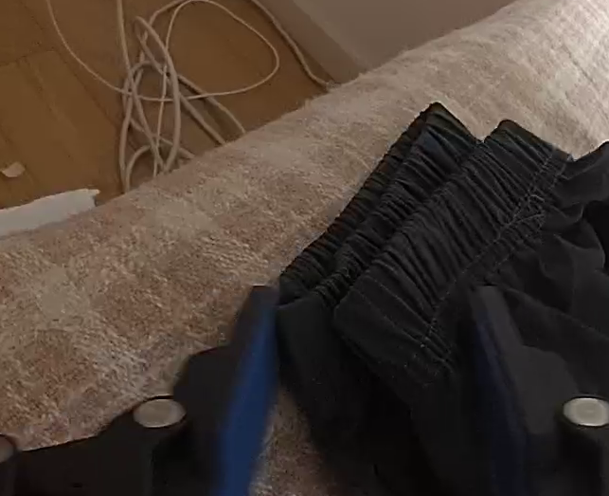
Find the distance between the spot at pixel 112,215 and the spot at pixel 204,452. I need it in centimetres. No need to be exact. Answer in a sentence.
The spot at pixel 112,215 and the spot at pixel 204,452 sit about 8 centimetres from each other.
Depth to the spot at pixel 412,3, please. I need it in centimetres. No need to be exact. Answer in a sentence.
Seen from the camera, the spot at pixel 412,3 lies at a depth of 67 centimetres.
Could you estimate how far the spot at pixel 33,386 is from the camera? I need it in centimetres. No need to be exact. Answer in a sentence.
The spot at pixel 33,386 lies at roughly 11 centimetres from the camera.
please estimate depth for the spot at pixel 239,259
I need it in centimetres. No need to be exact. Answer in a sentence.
The spot at pixel 239,259 has a depth from the camera of 14 centimetres.
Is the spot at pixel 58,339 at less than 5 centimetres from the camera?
Nope
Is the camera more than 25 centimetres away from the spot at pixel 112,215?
Nope
